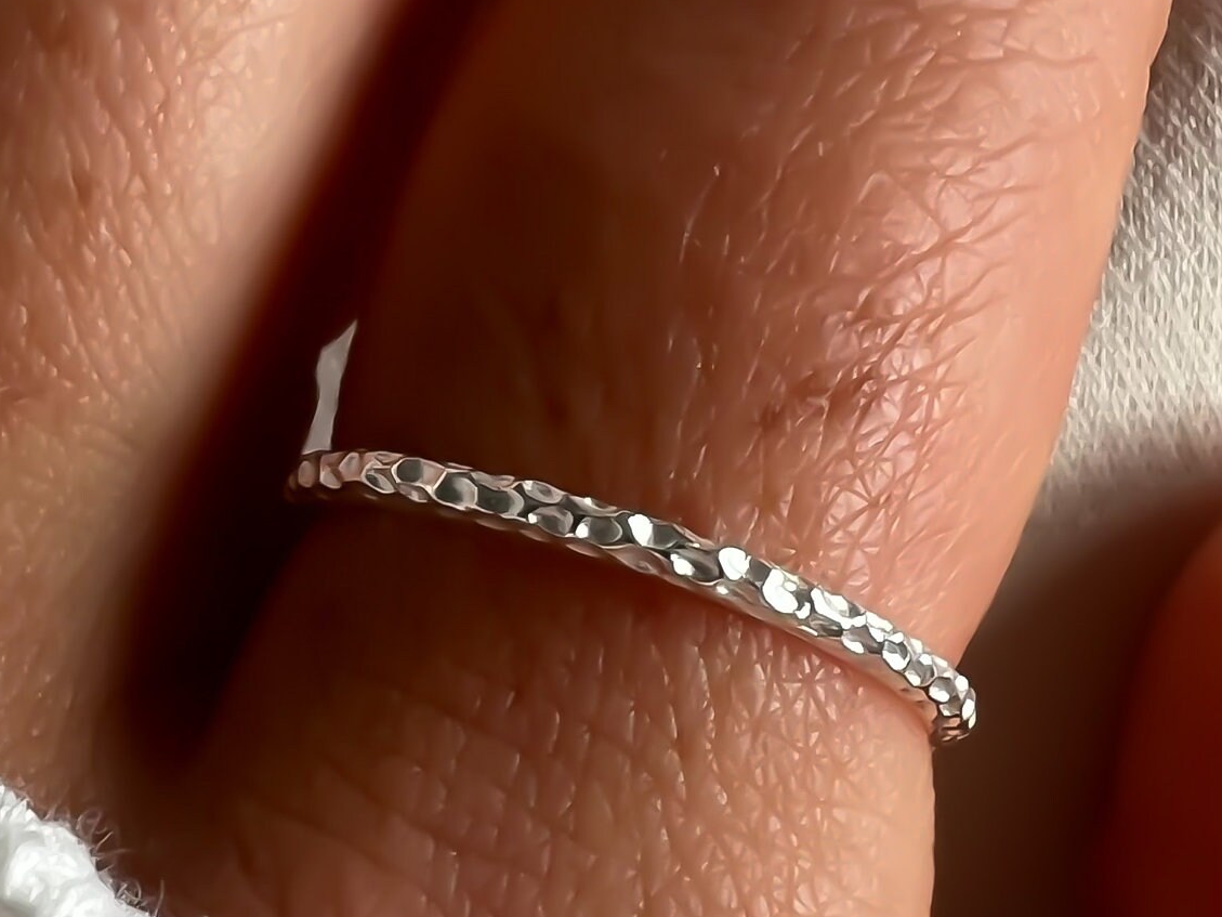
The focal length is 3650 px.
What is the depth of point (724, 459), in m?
0.100
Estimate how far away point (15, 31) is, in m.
0.103
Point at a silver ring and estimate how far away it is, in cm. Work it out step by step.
Position in the image: (655, 560)
Opposite edges: (304, 456), (973, 696)
Apparent span = sqrt((973 - 304)**2 + (696 - 456)**2) = 711 px
Actual span ~ 2.0 cm
Distance from the camera = focal length * actual span / apparent span = 3650 * 2.0 / 711 = 10.3 cm
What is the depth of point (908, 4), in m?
0.105
